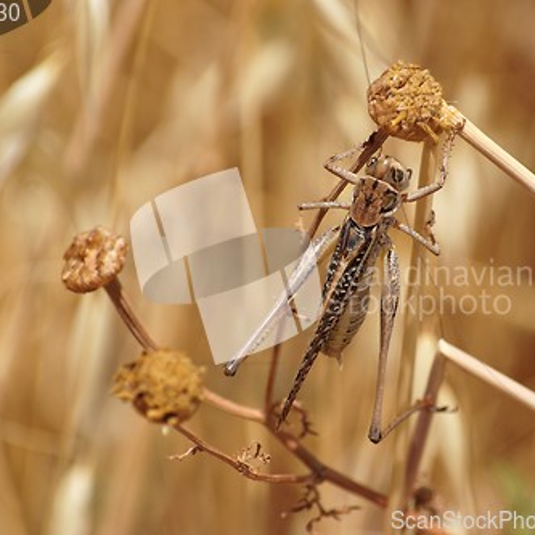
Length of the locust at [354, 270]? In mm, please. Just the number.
36
